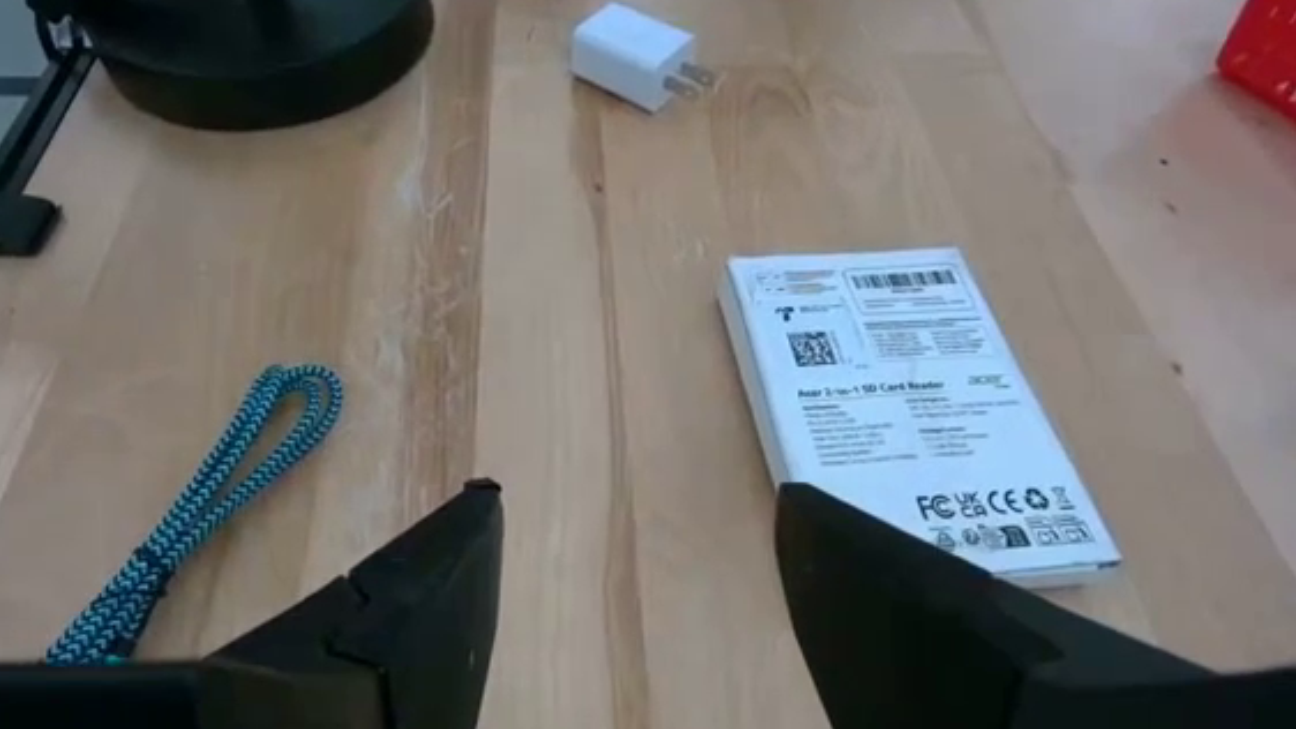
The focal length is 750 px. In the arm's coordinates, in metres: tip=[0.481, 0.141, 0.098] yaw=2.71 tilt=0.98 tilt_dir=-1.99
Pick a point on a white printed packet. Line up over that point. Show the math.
White printed packet: at (909, 416)
Where the gripper would land: (615, 690)
Error right in the image ≈ 0.089 m
Error up in the image ≈ 0.073 m
Image right, in the arm's axes = (cos(yaw), sin(yaw)) = (cos(2.71), sin(2.71)) = (-0.908, 0.418)
Image up, in the arm's axes = (-sin(yaw), cos(yaw)) = (-0.418, -0.908)
Move = error right × image right + error up × image up = 0.089 × (-0.908, 0.418) + 0.073 × (-0.418, -0.908) = (-0.111, -0.029) m
Goal = tip + move = (0.481, 0.141) + (-0.111, -0.029) = (0.370, 0.112) m
Length of the move = √((-0.111)² + (-0.029)²) = 0.115 m
Already lined up (within 0.02 m)? 0.115 ≥ 0.02, so no
